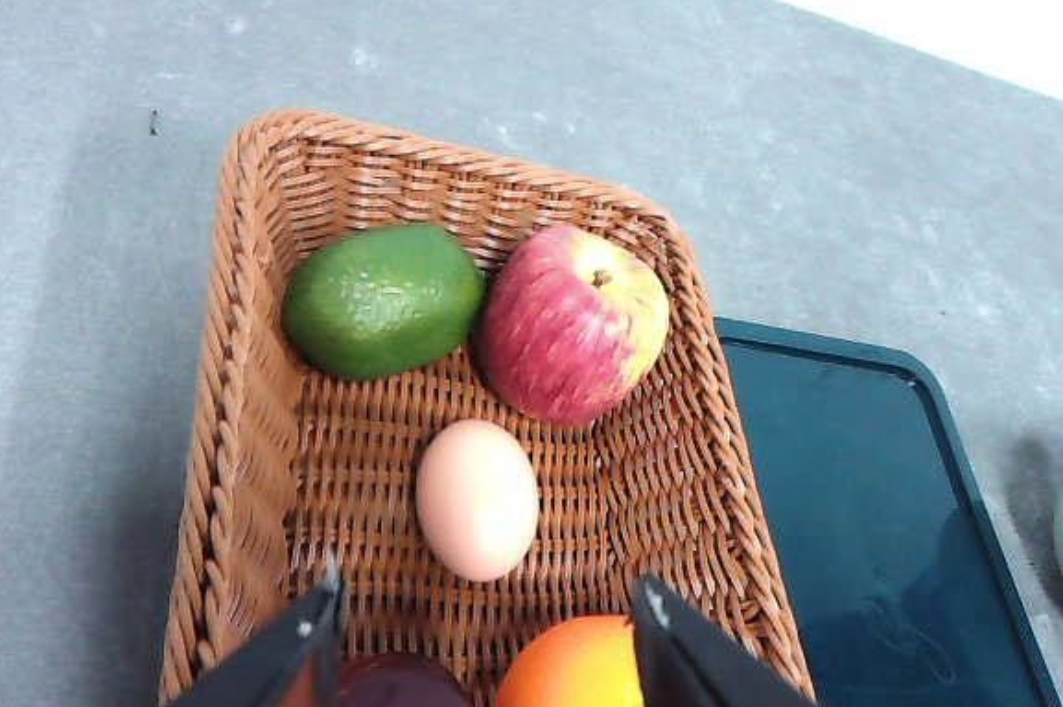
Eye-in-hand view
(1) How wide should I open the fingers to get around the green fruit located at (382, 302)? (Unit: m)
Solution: Around 0.052 metres.
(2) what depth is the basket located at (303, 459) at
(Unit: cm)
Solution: Around 30.4 centimetres.
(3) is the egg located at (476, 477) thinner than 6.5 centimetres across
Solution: Yes.
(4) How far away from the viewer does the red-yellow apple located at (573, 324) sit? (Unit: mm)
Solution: Around 299 millimetres.
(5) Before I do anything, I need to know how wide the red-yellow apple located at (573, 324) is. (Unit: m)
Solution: Around 0.067 metres.
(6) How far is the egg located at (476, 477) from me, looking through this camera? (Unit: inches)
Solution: Around 11.2 inches.
